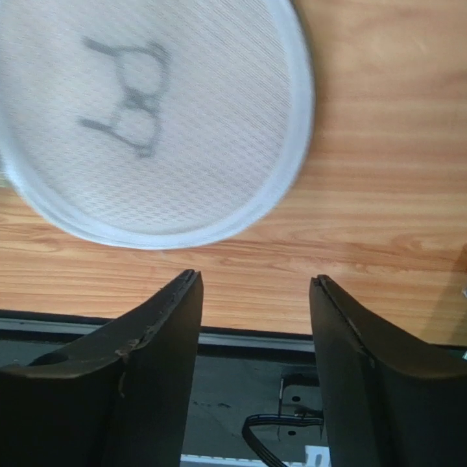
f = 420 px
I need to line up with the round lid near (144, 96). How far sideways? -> 52 mm left
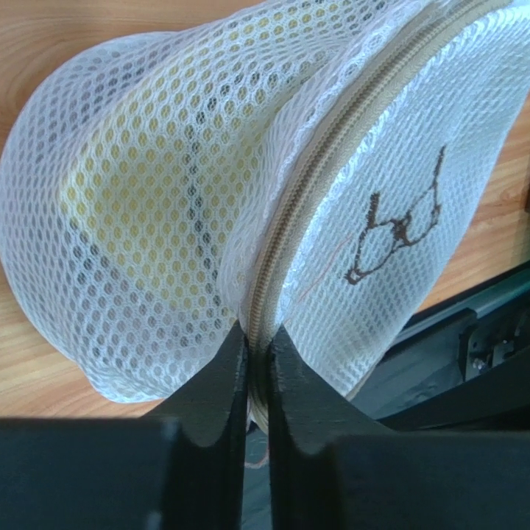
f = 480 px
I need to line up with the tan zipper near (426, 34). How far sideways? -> 37 mm right
